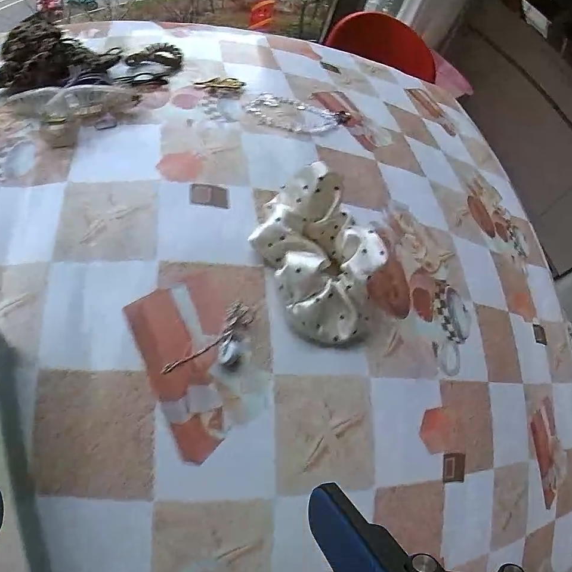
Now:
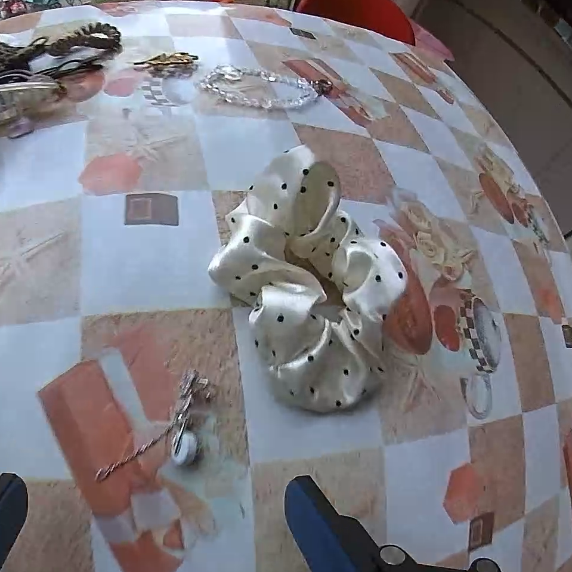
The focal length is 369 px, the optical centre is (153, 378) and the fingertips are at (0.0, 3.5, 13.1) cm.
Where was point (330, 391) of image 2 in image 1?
[330, 329]
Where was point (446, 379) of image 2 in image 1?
[420, 339]
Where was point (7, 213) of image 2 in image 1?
[100, 184]
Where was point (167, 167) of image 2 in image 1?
[221, 167]
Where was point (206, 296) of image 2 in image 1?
[247, 258]
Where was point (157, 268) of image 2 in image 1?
[213, 236]
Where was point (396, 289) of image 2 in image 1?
[378, 260]
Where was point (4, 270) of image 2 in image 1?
[98, 222]
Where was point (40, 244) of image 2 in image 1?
[127, 209]
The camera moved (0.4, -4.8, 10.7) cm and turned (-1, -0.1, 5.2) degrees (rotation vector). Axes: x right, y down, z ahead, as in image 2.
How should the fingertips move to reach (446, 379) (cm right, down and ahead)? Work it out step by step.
In image 1: (420, 339)
Lens distortion: too large to triangulate
Estimated depth: about 17.2 cm
Right of the camera: about 17.8 cm
Down from the camera: about 0.1 cm
From the fingertips = (right, down, depth) - fingertips = (17.8, 0.1, 17.2) - (0.0, 3.5, 13.1) = (17.8, -3.4, 4.1) cm
Would the fingertips close on that exact spot? no
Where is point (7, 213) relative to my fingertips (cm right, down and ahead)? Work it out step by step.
In image 1: (100, 184)
Lens distortion: too large to triangulate
Estimated depth: about 19.8 cm
Right of the camera: about -9.0 cm
Down from the camera: about -10.1 cm
From the fingertips = (right, down, depth) - fingertips = (-9.0, -10.1, 19.8) - (0.0, 3.5, 13.1) = (-9.0, -13.6, 6.7) cm
Would the fingertips close on that exact spot? no
